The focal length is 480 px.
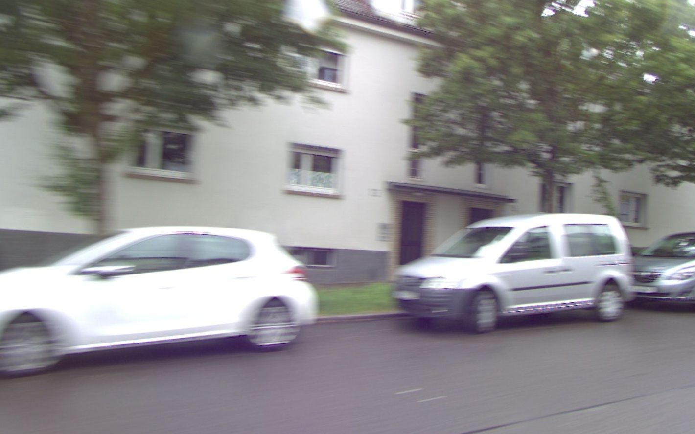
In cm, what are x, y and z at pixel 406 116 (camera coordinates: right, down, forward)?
(172, -280, 1403)

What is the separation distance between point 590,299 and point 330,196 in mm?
6941

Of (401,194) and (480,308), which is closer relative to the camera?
(480,308)

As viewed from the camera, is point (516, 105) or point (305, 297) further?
point (516, 105)

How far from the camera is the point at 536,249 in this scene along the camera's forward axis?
8.16 metres

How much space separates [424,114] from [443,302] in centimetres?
535

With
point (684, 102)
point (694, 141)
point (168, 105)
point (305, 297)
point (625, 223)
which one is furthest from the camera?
point (625, 223)

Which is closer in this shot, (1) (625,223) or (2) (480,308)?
(2) (480,308)

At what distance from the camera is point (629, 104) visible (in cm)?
1215

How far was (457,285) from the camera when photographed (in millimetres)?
7101

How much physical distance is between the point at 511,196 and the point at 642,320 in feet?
23.7

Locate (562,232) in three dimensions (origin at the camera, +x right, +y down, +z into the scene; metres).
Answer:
(3.67, 0.25, 8.24)

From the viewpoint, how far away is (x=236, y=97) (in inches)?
365

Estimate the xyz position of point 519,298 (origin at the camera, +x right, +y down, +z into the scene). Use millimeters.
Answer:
(2672, 1213, 7481)

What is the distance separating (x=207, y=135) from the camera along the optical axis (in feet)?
38.4

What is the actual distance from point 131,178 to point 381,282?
6.15 m

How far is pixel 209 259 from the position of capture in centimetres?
563

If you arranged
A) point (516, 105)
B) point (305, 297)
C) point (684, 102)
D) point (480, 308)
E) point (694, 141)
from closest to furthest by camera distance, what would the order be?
point (305, 297)
point (480, 308)
point (516, 105)
point (684, 102)
point (694, 141)

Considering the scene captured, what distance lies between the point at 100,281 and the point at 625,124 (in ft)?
47.2

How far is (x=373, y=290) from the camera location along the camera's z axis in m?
9.71

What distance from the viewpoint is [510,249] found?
7478mm

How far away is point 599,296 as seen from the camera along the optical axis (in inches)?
324

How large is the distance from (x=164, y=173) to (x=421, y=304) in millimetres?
7041
